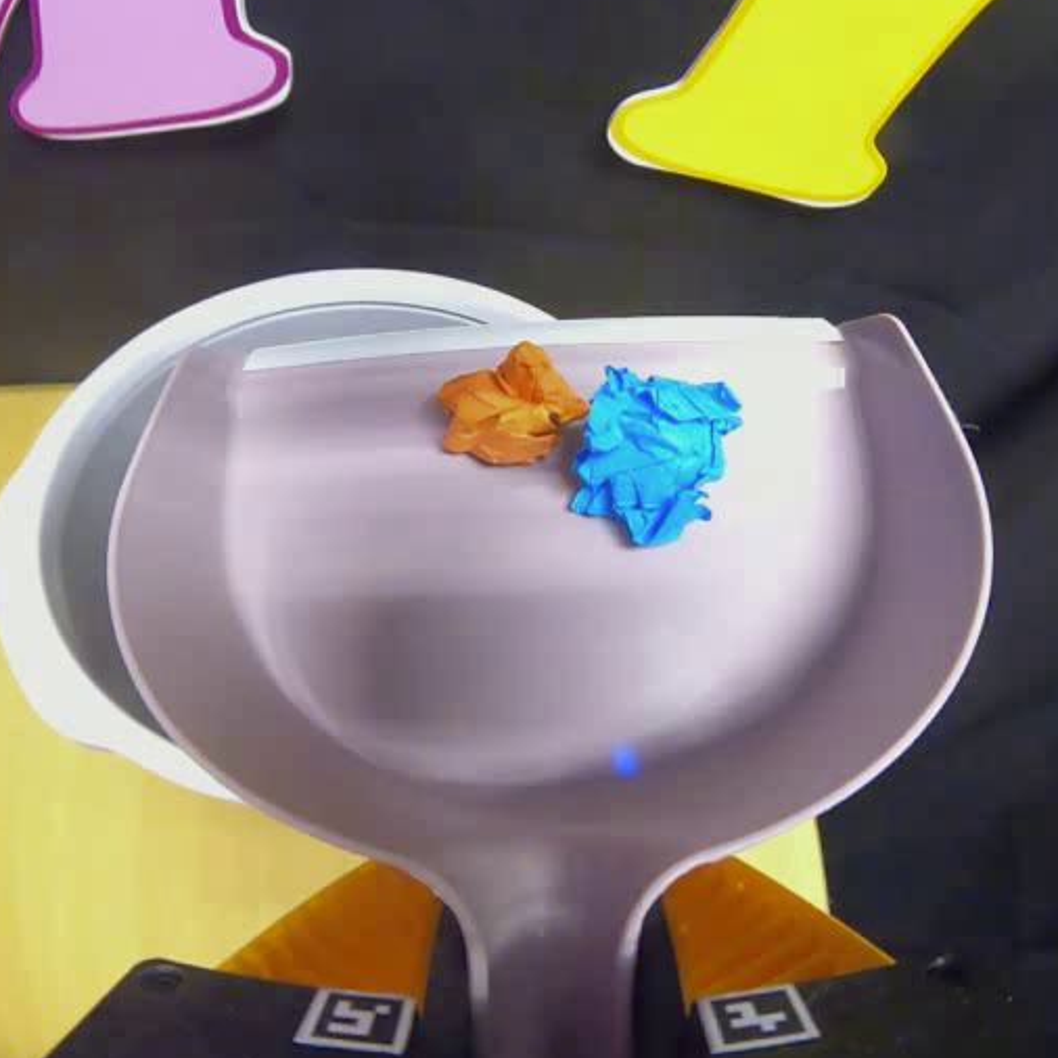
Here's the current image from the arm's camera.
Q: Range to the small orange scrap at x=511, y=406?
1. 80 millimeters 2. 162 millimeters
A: 2
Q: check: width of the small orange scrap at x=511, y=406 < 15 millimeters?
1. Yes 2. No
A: 2
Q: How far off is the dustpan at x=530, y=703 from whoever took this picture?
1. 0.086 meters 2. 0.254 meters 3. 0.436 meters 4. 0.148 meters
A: 4
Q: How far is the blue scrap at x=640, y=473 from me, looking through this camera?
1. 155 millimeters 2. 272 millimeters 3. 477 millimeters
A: 1
